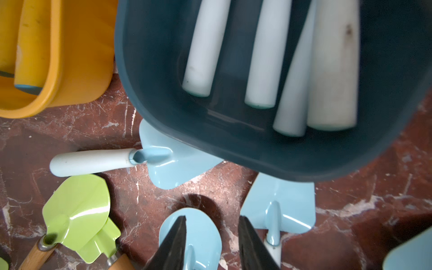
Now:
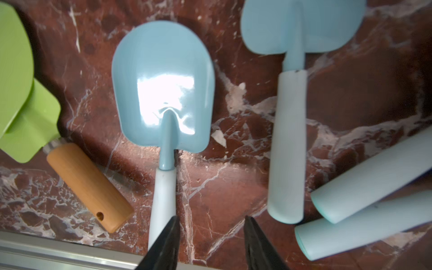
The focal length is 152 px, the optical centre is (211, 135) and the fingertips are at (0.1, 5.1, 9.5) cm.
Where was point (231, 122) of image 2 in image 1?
[232, 256]
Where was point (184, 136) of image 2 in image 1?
[199, 265]
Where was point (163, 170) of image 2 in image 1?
out of view
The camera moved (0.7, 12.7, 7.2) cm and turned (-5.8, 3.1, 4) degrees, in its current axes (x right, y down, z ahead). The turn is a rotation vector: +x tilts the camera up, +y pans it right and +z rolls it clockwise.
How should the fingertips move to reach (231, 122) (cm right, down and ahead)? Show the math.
In image 1: (232, 256)
Lens distortion: small, but non-square pixels can throw off triangulation
Estimated depth ≈ 12.8 cm
Right of the camera = (x - centre x) × depth / focal length = (231 - 211) × 12.8 / 152 = 1.7 cm
Down from the camera = (y - centre y) × depth / focal length = (122 - 135) × 12.8 / 152 = -1.1 cm
Offset = (right, down, depth) - fingertips = (1.7, -1.1, 12.8) - (0.1, 5.1, 9.5) = (1.6, -6.2, 3.3) cm
Is that point where the fingertips would close? no
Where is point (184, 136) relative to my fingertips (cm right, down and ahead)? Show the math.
In image 1: (199, 265)
Lens distortion: small, but non-square pixels can throw off triangulation
Estimated depth ≈ 12.6 cm
Right of the camera = (x - centre x) × depth / focal length = (184 - 211) × 12.6 / 152 = -2.2 cm
Down from the camera = (y - centre y) × depth / focal length = (136 - 135) × 12.6 / 152 = 0.1 cm
Offset = (right, down, depth) - fingertips = (-2.2, 0.1, 12.6) - (0.1, 5.1, 9.5) = (-2.3, -5.0, 3.1) cm
Is that point where the fingertips would close? no
